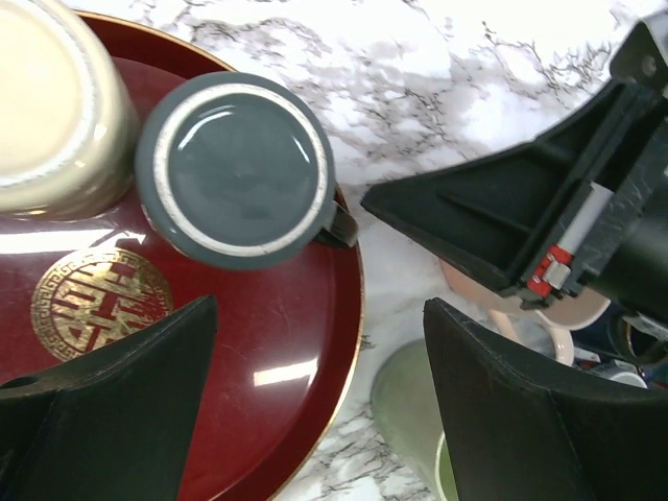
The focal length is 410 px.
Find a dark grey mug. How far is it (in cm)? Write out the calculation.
Location: (235, 172)
Opposite edges: (219, 73), (251, 268)
Size in pixels = √((251 − 219)² + (268 − 73)²) = 198 px
Actual size ≈ 8.0 cm
Depth = focal length × actual size ÷ size in pixels = 410 × 8.0 ÷ 198 = 16.6 cm
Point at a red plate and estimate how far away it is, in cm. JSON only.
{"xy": [261, 407], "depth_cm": 26.8}
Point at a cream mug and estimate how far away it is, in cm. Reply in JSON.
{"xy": [47, 104], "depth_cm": 14.3}
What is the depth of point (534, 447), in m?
0.066
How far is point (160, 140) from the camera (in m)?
0.156
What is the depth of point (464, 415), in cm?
10.2
